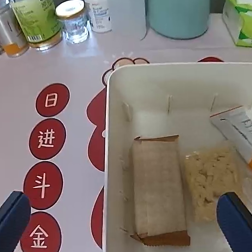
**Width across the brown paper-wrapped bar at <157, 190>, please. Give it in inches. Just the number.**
2.1

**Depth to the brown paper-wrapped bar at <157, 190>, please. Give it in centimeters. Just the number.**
25.2

